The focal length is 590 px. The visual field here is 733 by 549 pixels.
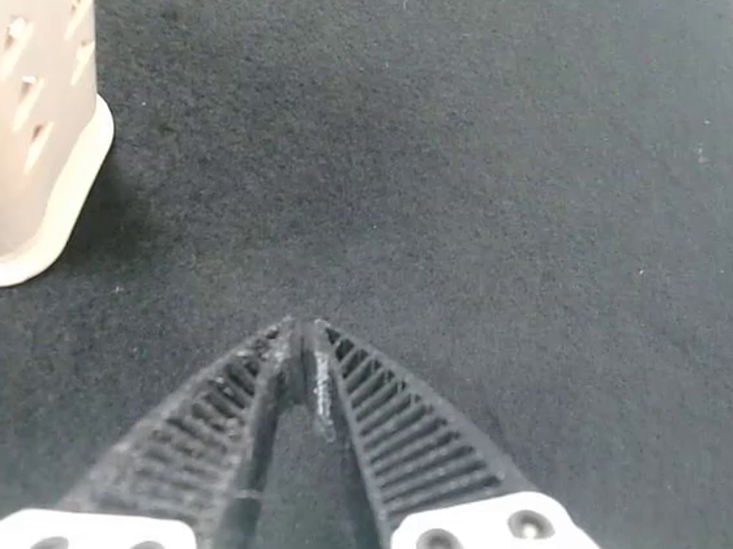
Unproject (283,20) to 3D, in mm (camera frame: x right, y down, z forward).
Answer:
(-33, -101, 233)

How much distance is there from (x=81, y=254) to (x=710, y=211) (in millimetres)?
255

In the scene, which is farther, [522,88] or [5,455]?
[522,88]

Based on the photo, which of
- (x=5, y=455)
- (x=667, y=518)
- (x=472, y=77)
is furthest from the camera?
(x=472, y=77)

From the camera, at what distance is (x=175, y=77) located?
8.19 inches

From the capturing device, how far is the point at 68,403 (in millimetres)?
160

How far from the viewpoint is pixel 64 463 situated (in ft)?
0.509

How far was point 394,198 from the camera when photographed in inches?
8.51

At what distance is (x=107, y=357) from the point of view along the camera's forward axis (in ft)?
0.550

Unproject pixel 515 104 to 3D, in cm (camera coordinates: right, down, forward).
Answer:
(6.5, -7.3, 25.3)

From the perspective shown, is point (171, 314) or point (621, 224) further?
point (621, 224)

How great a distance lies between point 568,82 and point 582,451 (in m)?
0.164

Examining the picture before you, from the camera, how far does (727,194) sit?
0.271 metres

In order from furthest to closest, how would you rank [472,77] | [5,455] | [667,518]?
[472,77] → [667,518] → [5,455]

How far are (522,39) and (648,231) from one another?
10.4 cm

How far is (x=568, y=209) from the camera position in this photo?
0.784ft

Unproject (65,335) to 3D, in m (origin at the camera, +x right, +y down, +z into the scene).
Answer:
(-0.084, 0.017, 0.167)

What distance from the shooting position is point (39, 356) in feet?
0.534

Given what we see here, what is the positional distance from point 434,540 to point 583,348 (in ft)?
0.504

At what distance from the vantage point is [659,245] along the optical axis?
24.6 centimetres

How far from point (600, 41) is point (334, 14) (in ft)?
0.447

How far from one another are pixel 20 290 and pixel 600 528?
19.1 cm

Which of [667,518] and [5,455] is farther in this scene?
[667,518]
